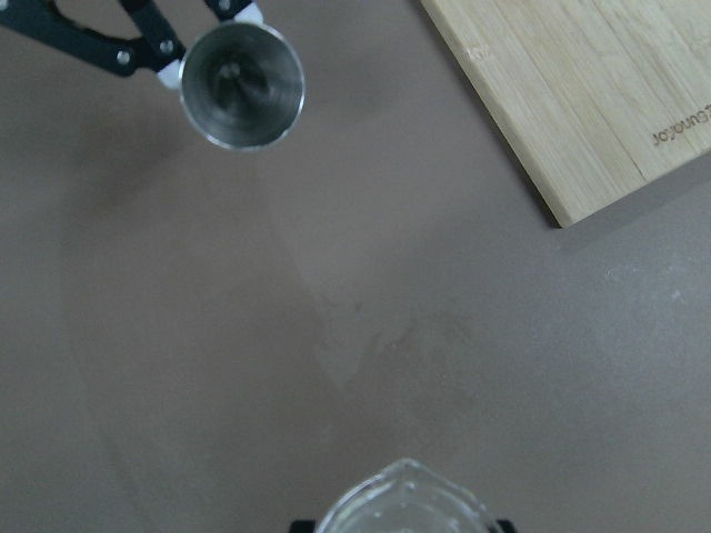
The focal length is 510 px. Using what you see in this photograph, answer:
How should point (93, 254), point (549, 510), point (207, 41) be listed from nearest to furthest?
point (207, 41) → point (549, 510) → point (93, 254)

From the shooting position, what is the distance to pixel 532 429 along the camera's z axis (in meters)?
0.348

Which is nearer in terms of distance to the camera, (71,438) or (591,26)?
(71,438)

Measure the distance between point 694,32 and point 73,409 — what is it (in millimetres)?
524

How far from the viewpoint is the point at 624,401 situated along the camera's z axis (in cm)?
35.2

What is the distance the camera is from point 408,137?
38.5cm

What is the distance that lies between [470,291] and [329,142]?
0.151 m

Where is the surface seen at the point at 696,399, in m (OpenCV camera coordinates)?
(0.234, 0.093, 0.353)

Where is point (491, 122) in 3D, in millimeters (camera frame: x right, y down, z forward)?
(102, -108, 389)

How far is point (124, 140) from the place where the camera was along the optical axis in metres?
0.381

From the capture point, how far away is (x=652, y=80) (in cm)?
37.7

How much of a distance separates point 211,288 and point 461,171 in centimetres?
20.0

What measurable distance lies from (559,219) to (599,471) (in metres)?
0.174

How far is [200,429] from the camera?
34.4 cm

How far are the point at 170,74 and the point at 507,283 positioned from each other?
254 millimetres

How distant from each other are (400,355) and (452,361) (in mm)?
36

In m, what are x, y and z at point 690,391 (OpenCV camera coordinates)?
(0.231, 0.088, 0.354)

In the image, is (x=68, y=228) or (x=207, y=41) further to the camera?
(x=68, y=228)

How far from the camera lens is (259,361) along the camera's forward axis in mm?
353

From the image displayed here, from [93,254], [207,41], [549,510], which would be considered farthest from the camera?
[93,254]

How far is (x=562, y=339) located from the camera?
0.359 meters

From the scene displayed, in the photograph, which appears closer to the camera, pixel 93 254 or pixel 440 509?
pixel 440 509

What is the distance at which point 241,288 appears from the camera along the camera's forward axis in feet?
1.187
